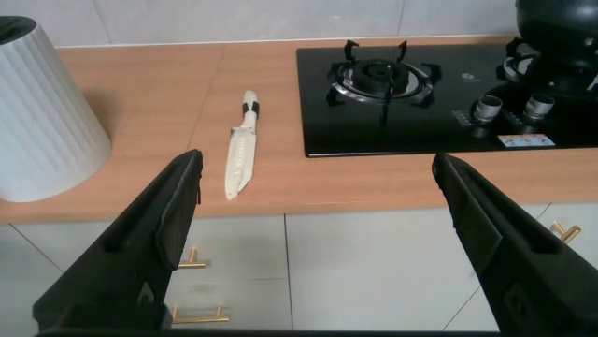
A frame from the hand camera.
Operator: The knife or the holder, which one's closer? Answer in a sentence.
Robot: Measured from the camera, the closer of the holder and the knife is the holder.
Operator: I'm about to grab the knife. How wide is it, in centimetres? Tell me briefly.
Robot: For the knife, the width is 4cm.
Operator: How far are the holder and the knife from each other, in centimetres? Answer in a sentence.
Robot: The direct distance between the holder and the knife works out to 25cm.
